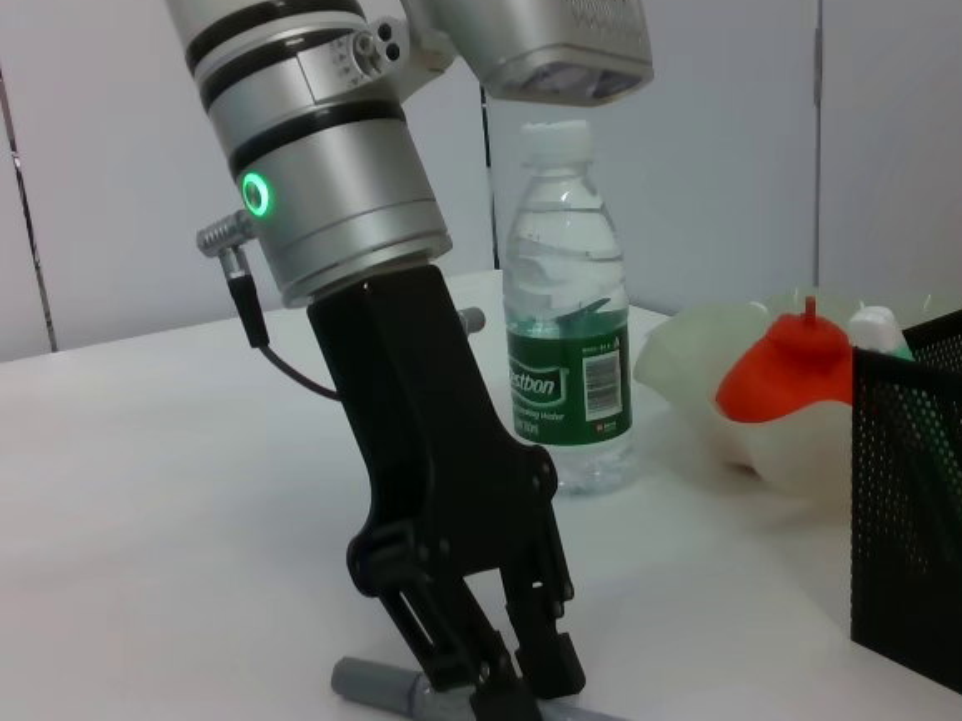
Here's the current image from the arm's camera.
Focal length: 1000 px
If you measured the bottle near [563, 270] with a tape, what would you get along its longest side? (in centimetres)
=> I'd guess 17 cm.
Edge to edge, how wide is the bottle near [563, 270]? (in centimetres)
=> Somewhere near 6 cm.
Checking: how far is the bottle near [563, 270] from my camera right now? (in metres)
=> The bottle near [563, 270] sits about 0.46 m away.
